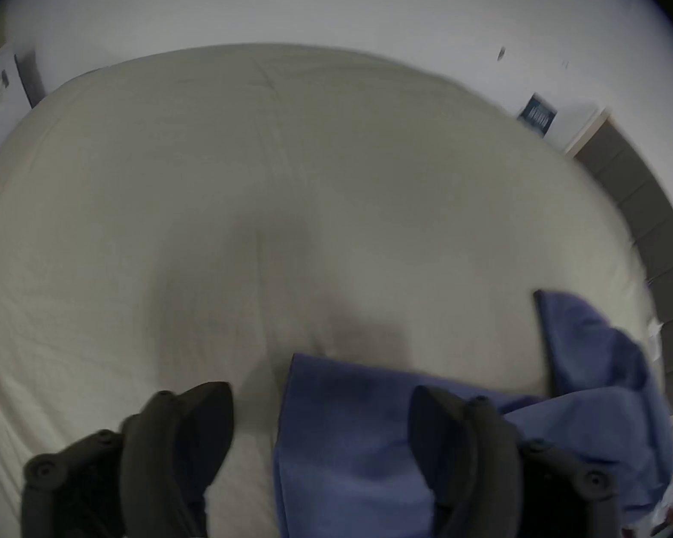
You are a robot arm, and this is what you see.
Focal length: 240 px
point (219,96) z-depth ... 22.5 cm
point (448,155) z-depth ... 25.5 cm
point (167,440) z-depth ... 4.7 cm
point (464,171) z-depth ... 24.6 cm
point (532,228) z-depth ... 23.7 cm
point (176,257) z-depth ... 12.7 cm
